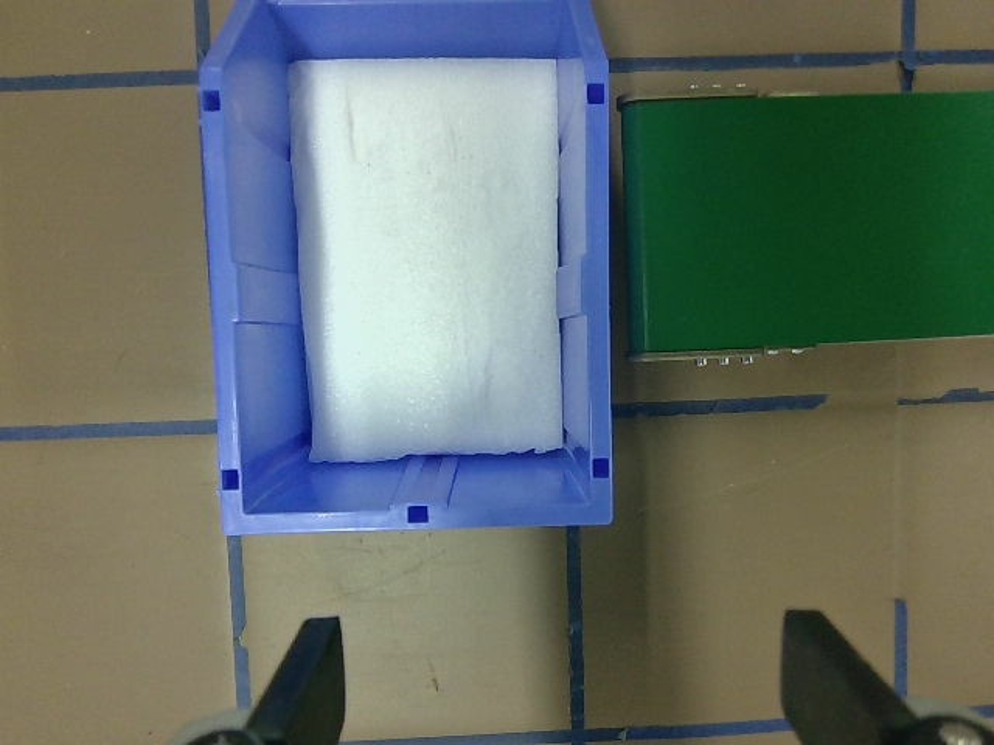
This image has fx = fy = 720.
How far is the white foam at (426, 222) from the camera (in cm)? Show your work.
Actual size ~ 25.4 cm
Edge pixels: (422, 59), (432, 452)
Size in pixels = sqrt((432 - 422)**2 + (452 - 59)**2) = 393 px
Distance = focal length * actual size / size in pixels = 720 * 25.4 / 393 = 46.5 cm
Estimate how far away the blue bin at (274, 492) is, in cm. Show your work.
Actual size ~ 20.2 cm
Edge pixels: (210, 267), (607, 263)
Size in pixels = sqrt((607 - 210)**2 + (267 - 263)**2) = 397 px
Distance = focal length * actual size / size in pixels = 720 * 20.2 / 397 = 36.6 cm
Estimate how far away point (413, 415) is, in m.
0.474
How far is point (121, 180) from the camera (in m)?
0.492
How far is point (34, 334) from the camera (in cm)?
49.7
